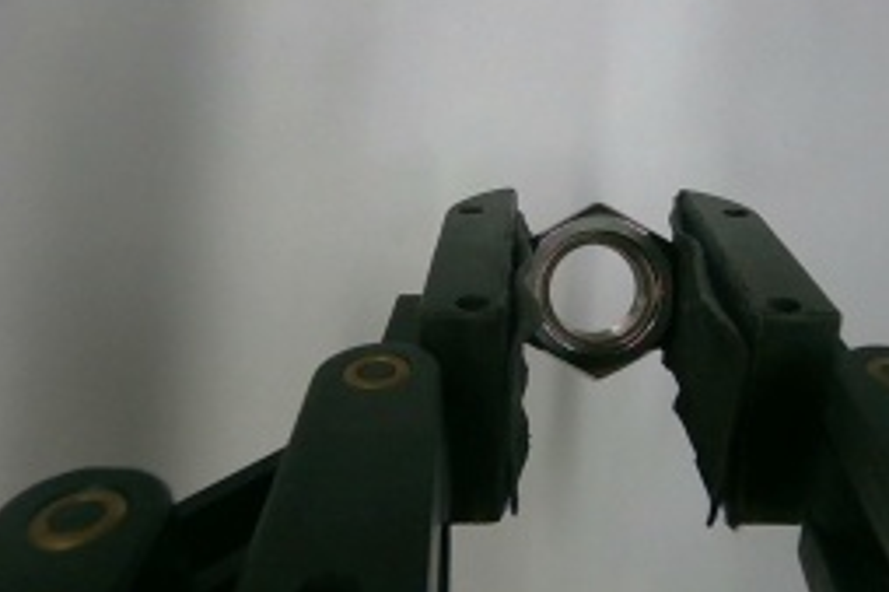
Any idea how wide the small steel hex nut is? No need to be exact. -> ~21 millimetres.
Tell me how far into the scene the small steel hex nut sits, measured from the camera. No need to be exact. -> ~102 millimetres.
